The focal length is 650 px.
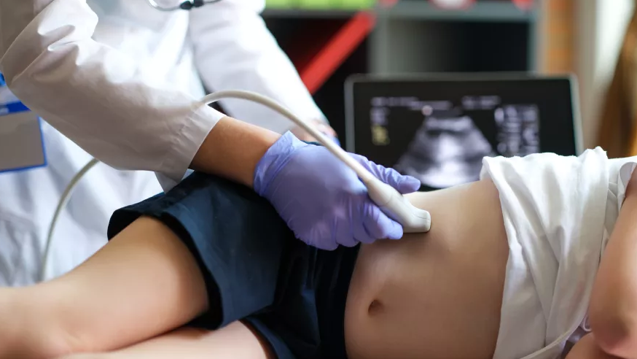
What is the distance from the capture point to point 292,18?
2.42 meters

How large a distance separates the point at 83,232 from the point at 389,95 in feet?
2.89

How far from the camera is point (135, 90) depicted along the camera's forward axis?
0.80 m

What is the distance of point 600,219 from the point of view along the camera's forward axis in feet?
2.49

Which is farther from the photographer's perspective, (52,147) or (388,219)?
(52,147)

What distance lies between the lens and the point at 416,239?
0.81m

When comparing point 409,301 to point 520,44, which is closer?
point 409,301

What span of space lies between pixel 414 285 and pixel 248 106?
612 millimetres

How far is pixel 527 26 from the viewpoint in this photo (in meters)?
2.52

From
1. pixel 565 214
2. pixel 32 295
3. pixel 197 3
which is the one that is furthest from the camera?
pixel 197 3

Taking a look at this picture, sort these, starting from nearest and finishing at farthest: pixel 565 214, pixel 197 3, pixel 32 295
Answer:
pixel 32 295, pixel 565 214, pixel 197 3

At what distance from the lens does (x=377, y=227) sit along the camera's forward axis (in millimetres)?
732

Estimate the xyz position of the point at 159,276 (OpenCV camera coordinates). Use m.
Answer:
(-0.17, 0.10, 0.68)

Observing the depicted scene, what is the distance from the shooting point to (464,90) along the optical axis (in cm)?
169

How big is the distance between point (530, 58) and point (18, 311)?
2273mm

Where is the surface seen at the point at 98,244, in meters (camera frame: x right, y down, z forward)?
(-0.38, 0.11, 1.11)

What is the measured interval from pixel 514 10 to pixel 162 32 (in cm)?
169

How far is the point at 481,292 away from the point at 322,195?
23cm

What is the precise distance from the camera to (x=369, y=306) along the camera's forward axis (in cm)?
80

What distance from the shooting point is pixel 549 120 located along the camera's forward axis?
5.50ft

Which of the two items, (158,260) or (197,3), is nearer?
(158,260)

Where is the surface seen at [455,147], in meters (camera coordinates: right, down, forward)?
(0.36, -0.09, 1.70)

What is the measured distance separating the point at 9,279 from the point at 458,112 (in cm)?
113
